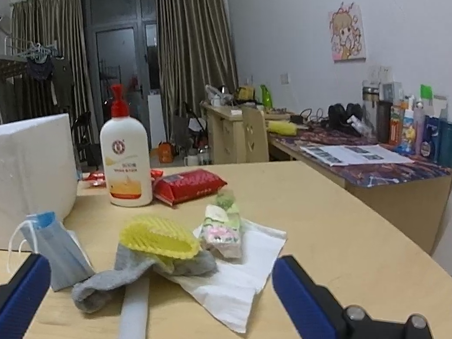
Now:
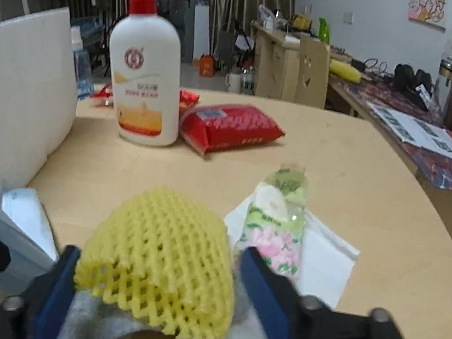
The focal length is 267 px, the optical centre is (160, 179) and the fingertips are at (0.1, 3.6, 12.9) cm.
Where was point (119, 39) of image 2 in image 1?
[107, 135]
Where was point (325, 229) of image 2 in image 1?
[259, 226]
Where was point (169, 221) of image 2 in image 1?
[160, 219]
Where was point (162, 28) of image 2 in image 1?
[135, 124]
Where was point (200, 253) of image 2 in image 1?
[179, 227]
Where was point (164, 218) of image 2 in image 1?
[158, 218]
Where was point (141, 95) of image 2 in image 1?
[125, 171]
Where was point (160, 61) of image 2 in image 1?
[136, 146]
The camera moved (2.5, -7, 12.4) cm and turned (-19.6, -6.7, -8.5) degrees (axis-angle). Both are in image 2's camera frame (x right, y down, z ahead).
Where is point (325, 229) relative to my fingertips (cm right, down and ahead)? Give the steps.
In image 1: (259, 226)
Lens distortion: noticeable, but triangulation still works here
Corrected for the turn = (259, 226) rotated by (19.6, 6.7, 8.5) degrees = (293, 151)
Parallax in y = 151 - 229 = -78 px
Pixels from centre = 151 - 179 = -28 px
Depth = (focal length × move down - pixels from centre × move ahead) / parallax = (267 × (-7) - (-28) × 12.4) / (-78) = (-1869 - (-347.2)) / (-78) = -1521.8 / (-78) = 19.5 cm
Right of the camera ≈ 14.2 cm
Down from the camera ≈ 4.3 cm
From the fingertips = (right, down, depth) - fingertips = (14.2, 4.3, 19.5) - (0.1, 3.6, 12.9) = (14.1, 0.7, 6.6) cm
Between the fingers? no
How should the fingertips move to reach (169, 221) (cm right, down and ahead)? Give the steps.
In image 1: (160, 219)
Lens distortion: small
Corrected for the turn = (160, 219) rotated by (19.6, 6.7, 8.5) degrees = (193, 129)
Parallax in y = 129 - 221 = -92 px
Pixels from centre = 129 - 179 = -50 px
Depth = (focal length × move down - pixels from centre × move ahead) / parallax = (267 × (-7) - (-50) × 12.4) / (-92) = (-1869 - (-620)) / (-92) = -1249 / (-92) = 13.6 cm
Right of the camera = (x - centre x) × depth / focal length = (169 - 160) × 13.6 / 267 = 0.5 cm
Down from the camera = (y - centre y) × depth / focal length = (221 - 179) × 13.6 / 267 = 2.1 cm
From the fingertips = (right, down, depth) - fingertips = (0.5, 2.1, 13.6) - (0.1, 3.6, 12.9) = (0.4, -1.5, 0.7) cm
Between the fingers? maybe
